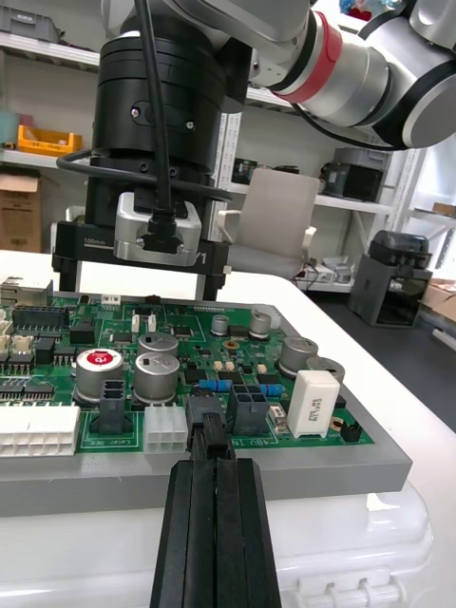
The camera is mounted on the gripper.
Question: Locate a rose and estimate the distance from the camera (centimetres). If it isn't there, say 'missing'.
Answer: missing

